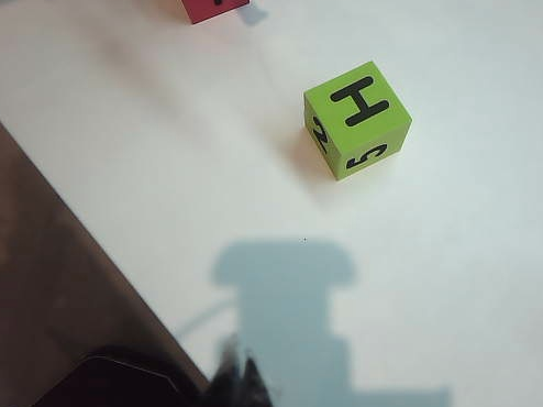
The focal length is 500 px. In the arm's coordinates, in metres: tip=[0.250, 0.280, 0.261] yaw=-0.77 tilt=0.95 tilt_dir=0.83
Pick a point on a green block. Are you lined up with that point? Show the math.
Green block: at (358, 122)
Where the gripper would land if lowered vertically: (287, 382)
Error right in the picture ≈ 0.043 m
Error up in the picture ≈ 0.151 m
Picture right, in the arm's axes = (cos(yaw), sin(yaw)) = (cos(-0.77), sin(-0.77)) = (0.718, -0.696)
Picture up, in the arm's axes = (-sin(yaw), cos(yaw)) = (0.696, 0.718)
Move = error right × picture right + error up × picture up = 0.043 × (0.718, -0.696) + 0.151 × (0.696, 0.718) = (0.136, 0.078) m
Target = tip + move = (0.250, 0.280) + (0.136, 0.078) = (0.386, 0.358) m
Distance to move = √(0.136² + 0.078²) = 0.157 m
Lined up (within 0.02 m)? 0.157 ≥ 0.02, so no
